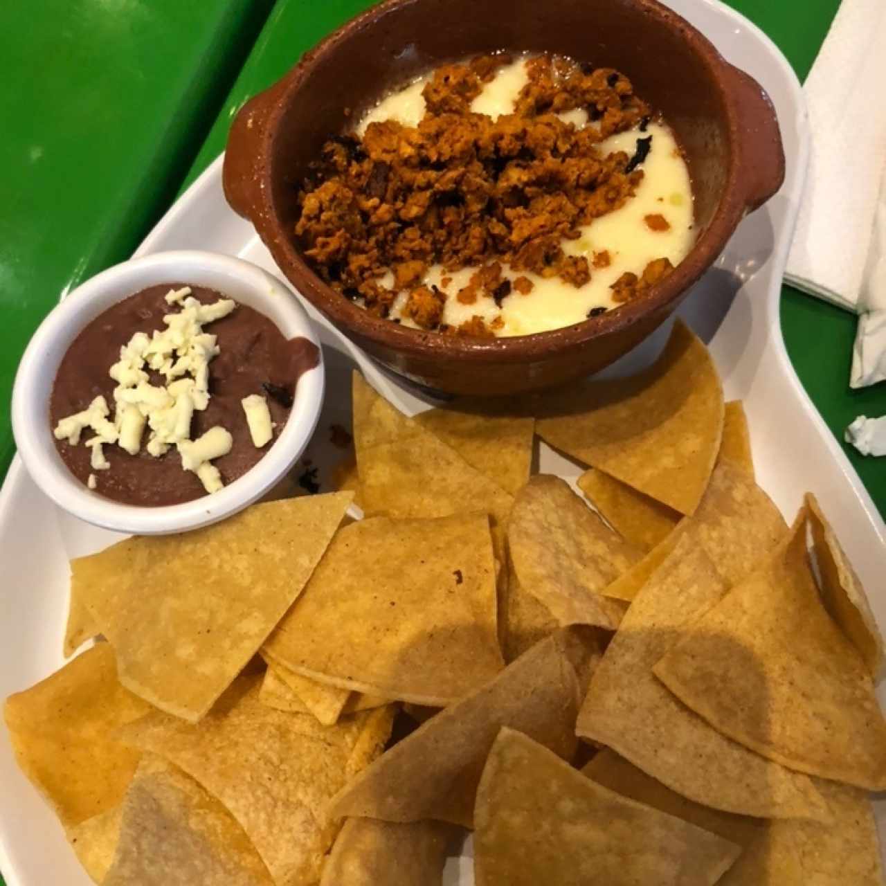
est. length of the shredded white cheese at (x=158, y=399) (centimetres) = 5.9
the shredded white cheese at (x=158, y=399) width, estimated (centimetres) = 4.1
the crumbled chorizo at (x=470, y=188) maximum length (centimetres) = 9.4
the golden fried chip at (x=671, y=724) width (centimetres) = 5.8
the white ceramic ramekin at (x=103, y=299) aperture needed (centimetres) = 8.3
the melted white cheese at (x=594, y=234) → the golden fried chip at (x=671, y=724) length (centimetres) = 12.5
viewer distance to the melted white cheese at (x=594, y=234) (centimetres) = 33.9
